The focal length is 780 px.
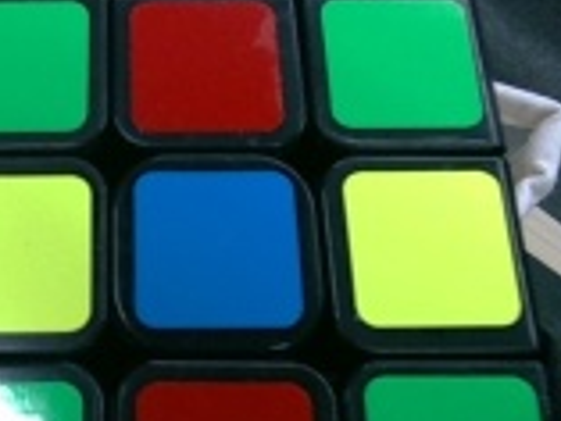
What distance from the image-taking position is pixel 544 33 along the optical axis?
5.596ft

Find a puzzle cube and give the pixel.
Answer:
(212,287)

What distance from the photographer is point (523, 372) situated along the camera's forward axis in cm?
7.1

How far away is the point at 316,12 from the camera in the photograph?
0.08 meters

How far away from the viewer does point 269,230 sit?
0.07m

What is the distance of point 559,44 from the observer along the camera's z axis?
170.4 cm

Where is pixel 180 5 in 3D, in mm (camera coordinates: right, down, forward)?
(-10, -20, 76)

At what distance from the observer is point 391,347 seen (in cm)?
7.0

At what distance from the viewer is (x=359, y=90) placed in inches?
3.03

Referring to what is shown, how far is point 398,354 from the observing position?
7.0 cm

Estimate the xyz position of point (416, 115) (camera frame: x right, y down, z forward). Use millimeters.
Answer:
(12, -9, 77)
